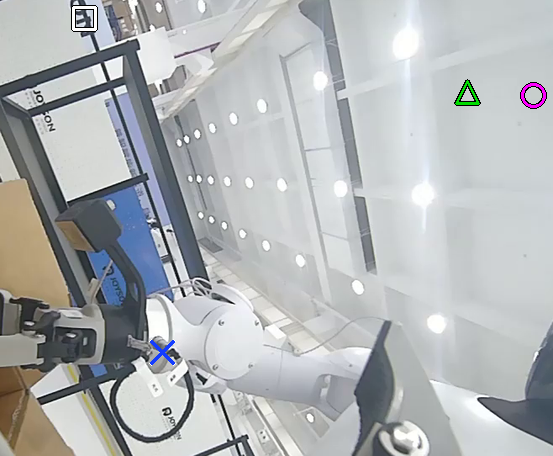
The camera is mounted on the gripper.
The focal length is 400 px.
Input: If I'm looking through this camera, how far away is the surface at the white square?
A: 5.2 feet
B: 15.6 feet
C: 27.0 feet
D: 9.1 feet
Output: D: 9.1 feet
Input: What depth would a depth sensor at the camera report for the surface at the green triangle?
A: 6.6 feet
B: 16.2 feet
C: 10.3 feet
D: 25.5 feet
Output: B: 16.2 feet
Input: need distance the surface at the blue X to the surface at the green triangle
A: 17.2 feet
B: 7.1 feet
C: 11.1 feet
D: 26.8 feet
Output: A: 17.2 feet
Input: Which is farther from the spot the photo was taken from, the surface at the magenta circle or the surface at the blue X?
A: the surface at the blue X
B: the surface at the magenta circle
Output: B: the surface at the magenta circle
